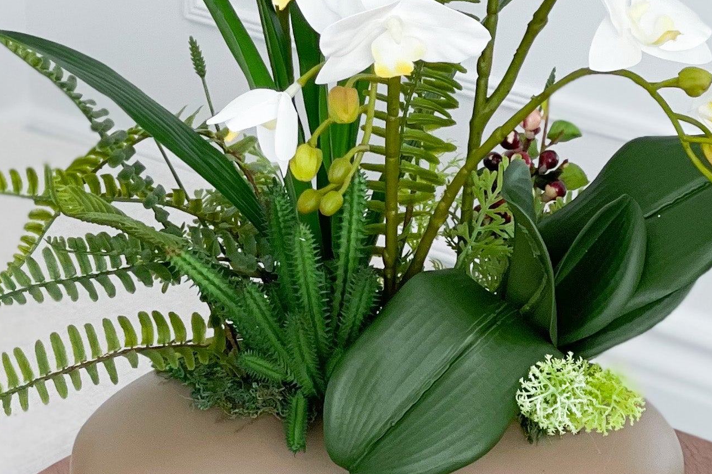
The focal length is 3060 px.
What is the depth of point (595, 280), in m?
1.55
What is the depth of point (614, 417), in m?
1.53
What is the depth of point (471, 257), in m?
1.55
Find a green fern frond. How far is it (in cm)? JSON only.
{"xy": [62, 366], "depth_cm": 157.3}
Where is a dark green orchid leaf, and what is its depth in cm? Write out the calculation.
Pixel: (429, 382)
Opposite edges: (346, 470), (506, 301)
Size in pixels = sqrt((506 - 346)^2 + (470 - 301)^2) = 233 px
Real size ≈ 11.4 cm
Distance = focal length * real size / size in pixels = 3060 * 11.4 / 233 = 149.7 cm
